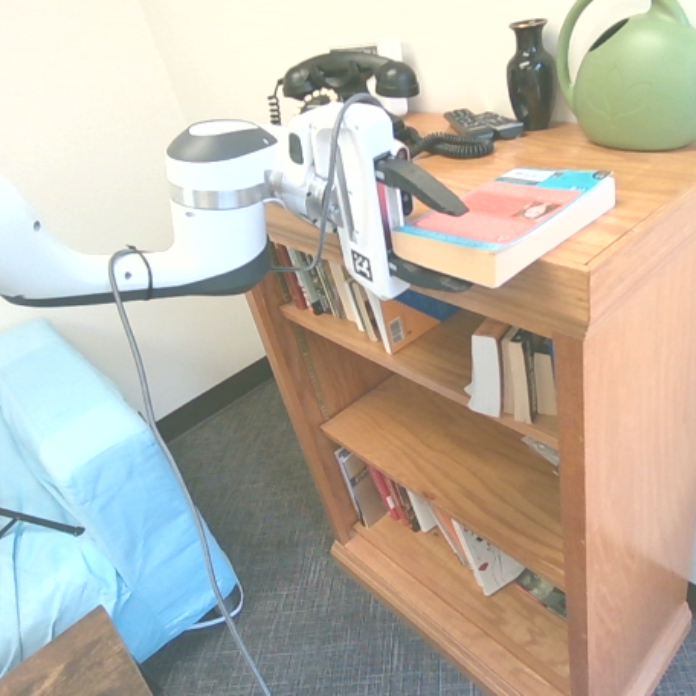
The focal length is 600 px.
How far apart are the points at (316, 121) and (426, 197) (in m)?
0.133
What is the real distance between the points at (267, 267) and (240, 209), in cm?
8.2
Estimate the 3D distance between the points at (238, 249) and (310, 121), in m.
0.159
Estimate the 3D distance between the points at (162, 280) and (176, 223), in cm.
6.3
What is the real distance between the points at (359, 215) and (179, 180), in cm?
17.9
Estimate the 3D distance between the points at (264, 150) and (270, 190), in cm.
4.2
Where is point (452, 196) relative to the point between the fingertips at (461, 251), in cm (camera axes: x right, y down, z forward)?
-0.9, -4.3, -2.5
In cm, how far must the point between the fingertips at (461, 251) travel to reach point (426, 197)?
5.7
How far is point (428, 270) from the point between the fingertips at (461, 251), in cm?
6.0
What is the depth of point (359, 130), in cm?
51.9
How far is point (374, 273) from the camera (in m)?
0.631
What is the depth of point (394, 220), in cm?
60.4
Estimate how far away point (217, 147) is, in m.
0.578
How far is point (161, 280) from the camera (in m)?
0.603
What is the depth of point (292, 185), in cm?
61.1
